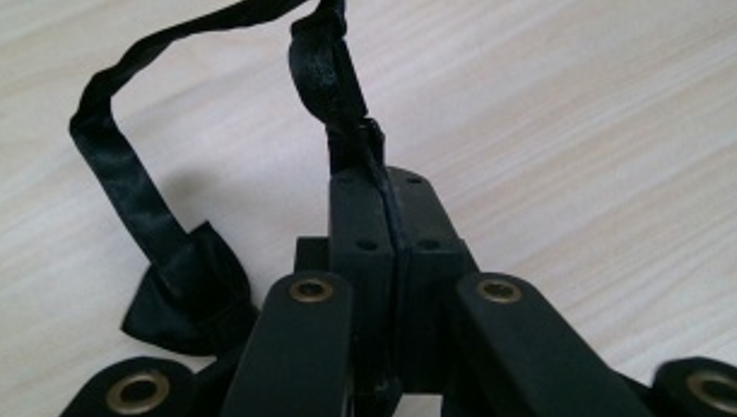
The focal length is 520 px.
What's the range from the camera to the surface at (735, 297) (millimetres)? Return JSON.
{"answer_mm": 190}
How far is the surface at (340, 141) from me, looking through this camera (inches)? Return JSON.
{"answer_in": 4.9}
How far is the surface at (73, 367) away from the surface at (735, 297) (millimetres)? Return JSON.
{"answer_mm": 233}
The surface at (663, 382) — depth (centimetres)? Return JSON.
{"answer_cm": 6.3}
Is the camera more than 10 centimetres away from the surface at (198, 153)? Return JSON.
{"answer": true}
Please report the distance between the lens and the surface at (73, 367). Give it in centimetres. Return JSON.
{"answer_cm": 17.5}
